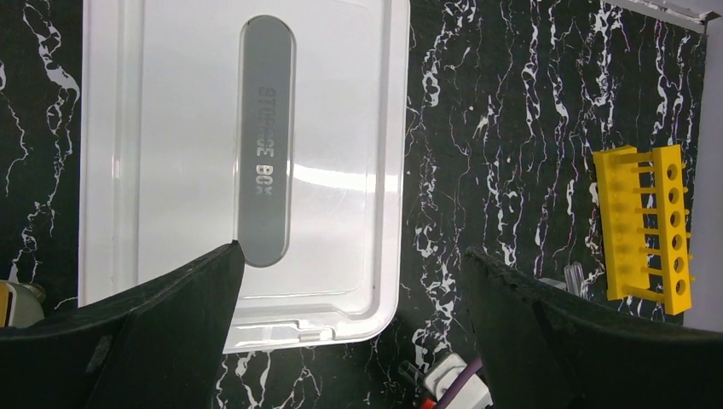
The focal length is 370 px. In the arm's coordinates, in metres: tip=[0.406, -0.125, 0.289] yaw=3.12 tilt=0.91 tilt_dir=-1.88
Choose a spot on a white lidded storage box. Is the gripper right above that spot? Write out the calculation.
White lidded storage box: pixel (170, 128)
Where the gripper would land: (294, 231)
Error right in the picture: about -0.078 m
Error up in the picture: about 0.066 m
Picture right, in the arm's axes = (cos(yaw), sin(yaw)) = (cos(3.12), sin(3.12)) = (-1.000, 0.022)
Picture up, in the arm's axes = (-sin(yaw), cos(yaw)) = (-0.022, -1.000)
Move = error right * picture right + error up * picture up = -0.078 * (-1.000, 0.022) + 0.066 * (-0.022, -1.000) = (0.077, -0.068) m
New position = tip + move = (0.406, -0.125) + (0.077, -0.068) = (0.483, -0.193) m
Distance to move = sqrt(0.077^2 + (-0.068)^2) = 0.103 m
Lined up (within 0.02 m)? 0.103 >= 0.02, so no
